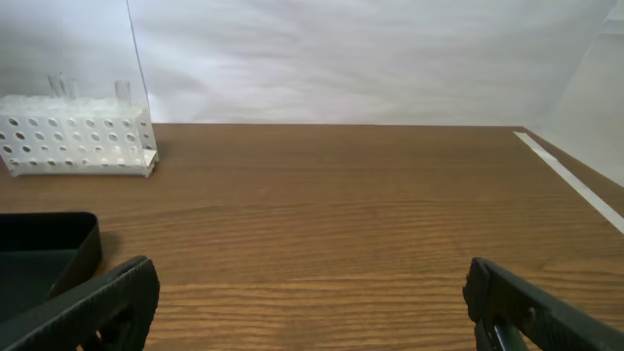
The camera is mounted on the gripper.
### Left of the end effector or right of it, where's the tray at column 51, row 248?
Left

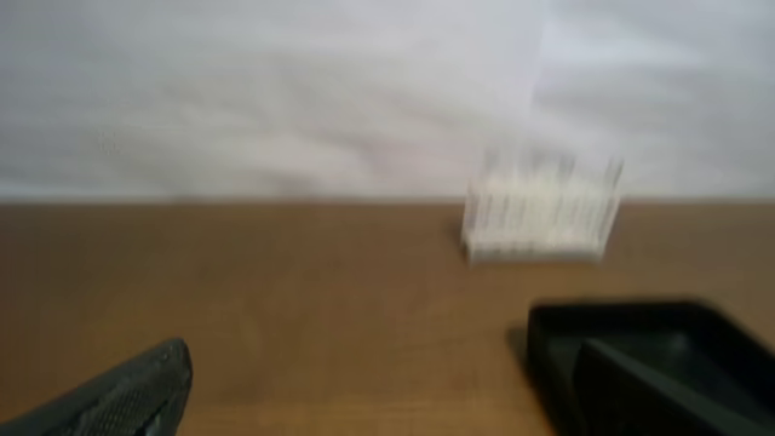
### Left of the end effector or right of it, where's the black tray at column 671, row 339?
Right

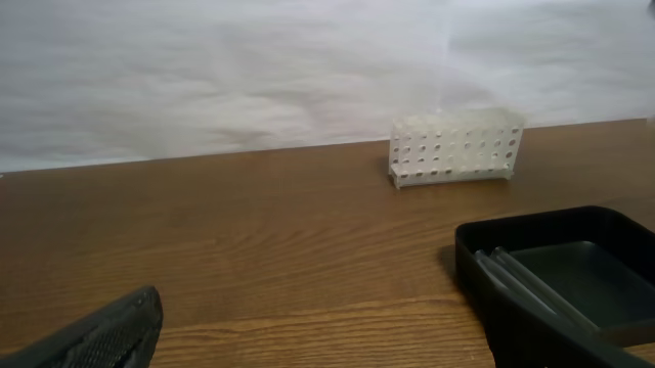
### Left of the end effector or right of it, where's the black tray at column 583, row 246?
Right

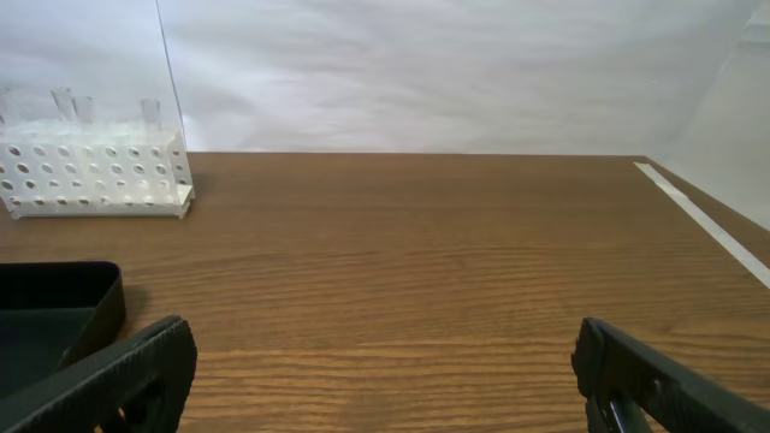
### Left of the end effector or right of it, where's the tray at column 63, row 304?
Left

